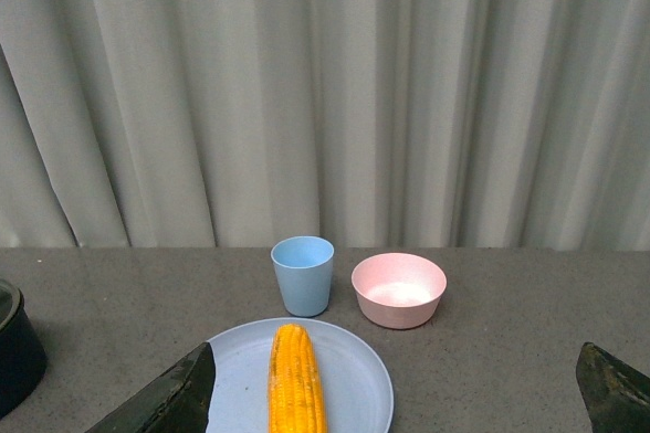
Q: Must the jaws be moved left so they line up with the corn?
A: yes
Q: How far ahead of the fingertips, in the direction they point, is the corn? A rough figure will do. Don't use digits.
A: one hundred ninety-nine millimetres
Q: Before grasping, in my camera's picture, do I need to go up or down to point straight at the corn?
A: down
